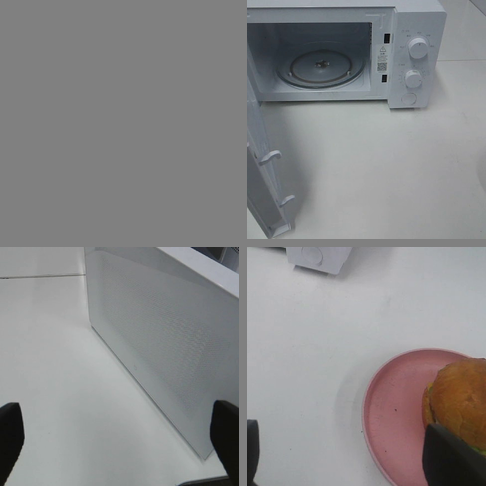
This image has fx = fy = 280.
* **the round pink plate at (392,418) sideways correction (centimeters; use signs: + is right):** 6.4
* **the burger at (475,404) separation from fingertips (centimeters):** 18.9
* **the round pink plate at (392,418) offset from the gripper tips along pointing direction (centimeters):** 20.2
